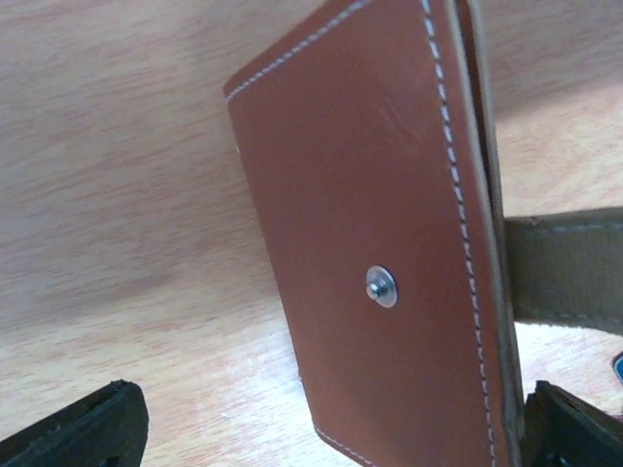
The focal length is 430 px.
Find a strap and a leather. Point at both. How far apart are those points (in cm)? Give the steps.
Strap: pixel (594, 268), depth ≈ 6.7 cm
Leather: pixel (368, 158), depth ≈ 7.8 cm
Offset across the image ≈ 4.0 cm
Depth offset = 7.8 − 6.7 = 1.1 cm
Total distance = √(offset across the image² + depth offset²) = √(4.0² + 1.1²) = 4.1 cm
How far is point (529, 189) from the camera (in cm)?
14.0
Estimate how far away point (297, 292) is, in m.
0.12
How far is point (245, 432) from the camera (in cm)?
14.5
